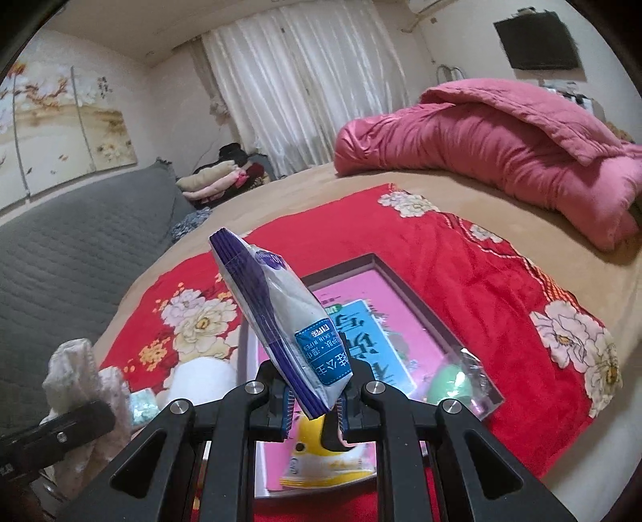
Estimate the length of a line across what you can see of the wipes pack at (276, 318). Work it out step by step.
True span ≈ 2.5 cm
Opposite edges: (255, 332), (314, 296)
Apparent span = √((314 − 255)² + (332 − 296)²) = 69 px
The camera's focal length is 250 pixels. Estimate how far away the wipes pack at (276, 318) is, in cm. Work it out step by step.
Distance = focal length × true span ÷ apparent span = 250 × 2.5 ÷ 69 = 9.1 cm
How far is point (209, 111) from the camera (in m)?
2.214
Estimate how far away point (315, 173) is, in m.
1.453
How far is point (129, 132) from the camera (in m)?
1.362
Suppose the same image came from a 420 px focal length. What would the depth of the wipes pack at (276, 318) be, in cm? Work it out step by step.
Distance = focal length × true span ÷ apparent span = 420 × 2.5 ÷ 69 = 15.2 cm
